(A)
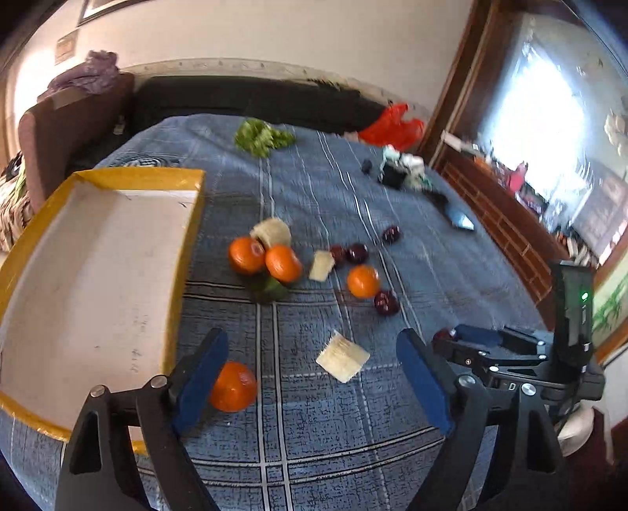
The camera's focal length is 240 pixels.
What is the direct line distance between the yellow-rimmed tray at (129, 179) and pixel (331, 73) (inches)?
64.9
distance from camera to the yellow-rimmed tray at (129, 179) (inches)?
10.0
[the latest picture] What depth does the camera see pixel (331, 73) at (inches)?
51.2
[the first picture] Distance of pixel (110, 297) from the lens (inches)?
6.5
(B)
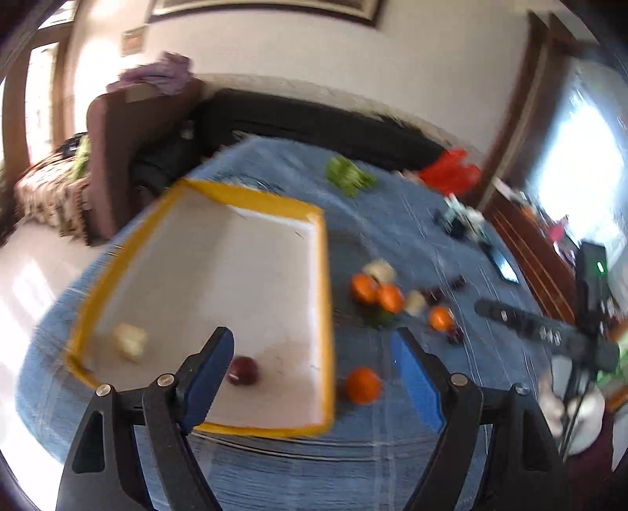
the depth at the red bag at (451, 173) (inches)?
44.2
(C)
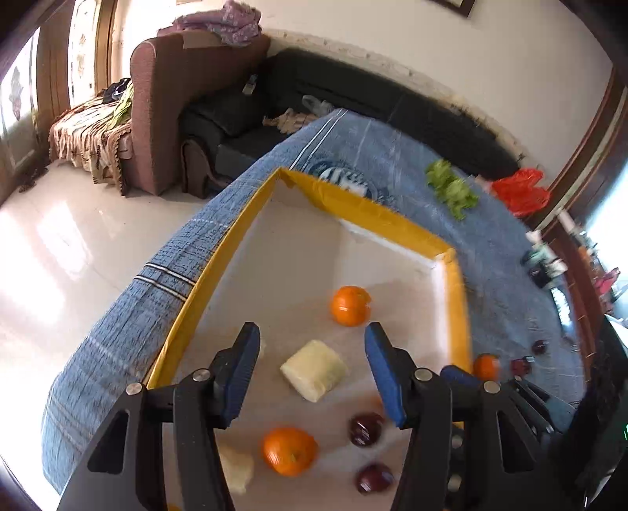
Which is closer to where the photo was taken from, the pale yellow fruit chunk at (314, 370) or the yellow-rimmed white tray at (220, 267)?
pale yellow fruit chunk
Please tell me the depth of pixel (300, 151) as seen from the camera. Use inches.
13.5
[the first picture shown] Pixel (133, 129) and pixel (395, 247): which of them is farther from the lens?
pixel (133, 129)
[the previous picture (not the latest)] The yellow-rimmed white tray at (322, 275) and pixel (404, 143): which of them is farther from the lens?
pixel (404, 143)
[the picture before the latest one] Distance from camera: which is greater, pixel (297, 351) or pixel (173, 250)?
pixel (173, 250)
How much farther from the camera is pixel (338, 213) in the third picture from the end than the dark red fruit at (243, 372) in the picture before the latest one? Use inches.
7.0
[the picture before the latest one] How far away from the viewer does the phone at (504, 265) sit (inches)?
19.4
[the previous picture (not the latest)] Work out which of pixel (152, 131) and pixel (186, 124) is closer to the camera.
pixel (152, 131)
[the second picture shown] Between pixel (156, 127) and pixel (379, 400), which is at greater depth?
pixel (156, 127)
